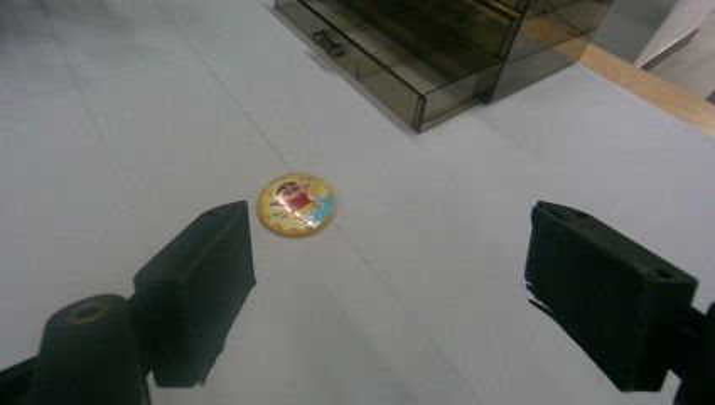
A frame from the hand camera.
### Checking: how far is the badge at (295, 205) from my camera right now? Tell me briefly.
Close to 21.1 centimetres.

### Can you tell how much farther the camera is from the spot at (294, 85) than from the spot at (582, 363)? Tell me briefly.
12.2 centimetres behind.

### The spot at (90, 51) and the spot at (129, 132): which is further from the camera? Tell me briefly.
The spot at (90, 51), it's more distant.

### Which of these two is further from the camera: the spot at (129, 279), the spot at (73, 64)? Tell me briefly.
the spot at (73, 64)

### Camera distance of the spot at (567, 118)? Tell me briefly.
The camera is 29.1 centimetres from the spot at (567, 118).

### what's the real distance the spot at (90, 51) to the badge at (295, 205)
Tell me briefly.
Straight line: 24.4 centimetres.

